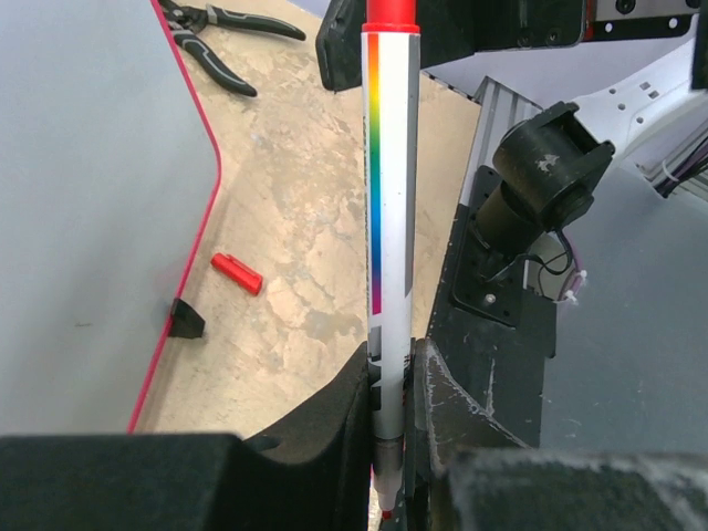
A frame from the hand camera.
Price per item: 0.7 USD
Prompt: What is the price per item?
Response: The price per item is 0.7 USD.

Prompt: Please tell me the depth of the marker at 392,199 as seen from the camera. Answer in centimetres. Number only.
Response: 9.2

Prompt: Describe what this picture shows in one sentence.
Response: A black gripper holds a white marker with a rainbow stripe upright over a tan surface, with a red cap, pliers, a pink-edged grey panel and parts of a robot arm around it.

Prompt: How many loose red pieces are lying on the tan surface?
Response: There is one loose red piece on the tan surface.

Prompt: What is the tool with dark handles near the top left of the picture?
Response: A pair of pliers

